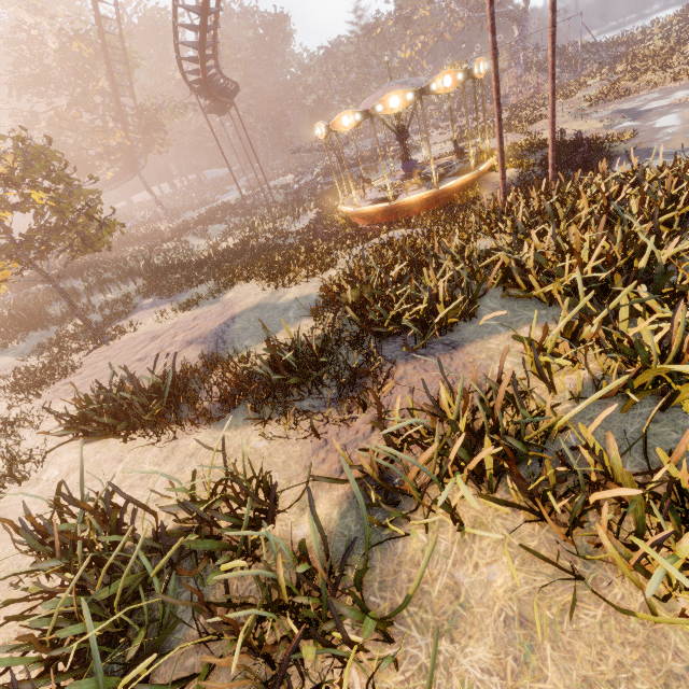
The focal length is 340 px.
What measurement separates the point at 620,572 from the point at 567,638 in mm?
714

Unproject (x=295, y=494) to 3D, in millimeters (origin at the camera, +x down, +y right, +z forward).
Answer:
(1952, -637, 4477)

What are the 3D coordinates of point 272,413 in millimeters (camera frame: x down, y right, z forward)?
(1205, -1242, 5977)

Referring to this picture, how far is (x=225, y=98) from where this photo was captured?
24.8 meters

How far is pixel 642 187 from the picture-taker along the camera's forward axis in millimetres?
6109

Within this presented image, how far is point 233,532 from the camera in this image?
3.45 metres

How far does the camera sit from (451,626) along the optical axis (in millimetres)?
2908

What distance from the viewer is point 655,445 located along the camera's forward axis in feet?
11.7

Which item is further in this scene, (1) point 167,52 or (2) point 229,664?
(1) point 167,52

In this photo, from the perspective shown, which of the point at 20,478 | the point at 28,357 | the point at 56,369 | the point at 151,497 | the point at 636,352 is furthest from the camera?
the point at 28,357

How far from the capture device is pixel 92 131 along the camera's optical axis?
35.2m

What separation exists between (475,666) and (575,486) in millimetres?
1716

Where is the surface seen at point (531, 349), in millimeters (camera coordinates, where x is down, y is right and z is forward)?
(68, 2620, 4832)

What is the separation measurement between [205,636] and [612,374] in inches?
213

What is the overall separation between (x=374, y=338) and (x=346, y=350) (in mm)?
608

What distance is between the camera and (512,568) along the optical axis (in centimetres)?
267

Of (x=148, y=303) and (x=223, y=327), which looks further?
(x=148, y=303)

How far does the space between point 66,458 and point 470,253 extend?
367 inches

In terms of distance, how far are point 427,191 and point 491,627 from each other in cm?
1478

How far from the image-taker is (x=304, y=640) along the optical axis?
2.97 m

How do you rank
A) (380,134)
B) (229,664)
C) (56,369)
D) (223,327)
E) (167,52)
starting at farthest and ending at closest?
(167,52), (380,134), (56,369), (223,327), (229,664)

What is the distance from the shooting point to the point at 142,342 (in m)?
11.0

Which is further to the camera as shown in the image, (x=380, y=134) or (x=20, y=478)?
(x=380, y=134)
